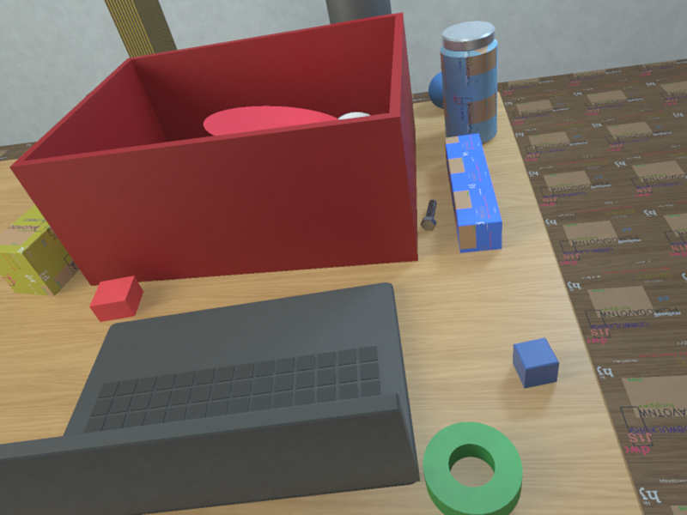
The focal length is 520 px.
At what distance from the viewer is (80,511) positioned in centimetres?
37.0

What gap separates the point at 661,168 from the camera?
2134mm

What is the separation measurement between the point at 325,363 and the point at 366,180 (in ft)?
0.582

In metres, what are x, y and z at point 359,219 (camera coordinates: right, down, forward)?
(0.016, -0.039, 0.537)

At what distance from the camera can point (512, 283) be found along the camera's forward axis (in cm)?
51.6

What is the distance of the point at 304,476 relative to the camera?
0.325m

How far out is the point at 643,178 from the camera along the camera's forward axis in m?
2.106

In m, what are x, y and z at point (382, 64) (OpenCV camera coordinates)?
(0.054, -0.266, 0.721)

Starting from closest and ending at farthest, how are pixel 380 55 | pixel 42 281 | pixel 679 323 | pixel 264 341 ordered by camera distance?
pixel 264 341
pixel 42 281
pixel 380 55
pixel 679 323

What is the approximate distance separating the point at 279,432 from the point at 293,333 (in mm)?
274

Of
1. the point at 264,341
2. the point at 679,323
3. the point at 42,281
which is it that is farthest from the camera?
the point at 679,323

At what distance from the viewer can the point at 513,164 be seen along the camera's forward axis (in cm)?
67.3

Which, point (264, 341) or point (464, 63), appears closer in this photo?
point (264, 341)

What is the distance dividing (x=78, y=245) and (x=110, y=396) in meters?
0.202

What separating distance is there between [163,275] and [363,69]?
1.273 feet

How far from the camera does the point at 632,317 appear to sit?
1608 mm

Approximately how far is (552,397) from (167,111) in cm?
66.9

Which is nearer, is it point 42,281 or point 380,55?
point 42,281

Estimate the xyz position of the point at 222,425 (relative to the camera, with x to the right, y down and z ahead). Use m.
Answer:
(-0.052, 0.073, 0.226)

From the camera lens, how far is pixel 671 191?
2014 millimetres

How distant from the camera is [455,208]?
22.28 inches

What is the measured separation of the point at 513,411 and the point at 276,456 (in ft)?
0.727

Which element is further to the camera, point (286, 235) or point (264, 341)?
point (286, 235)
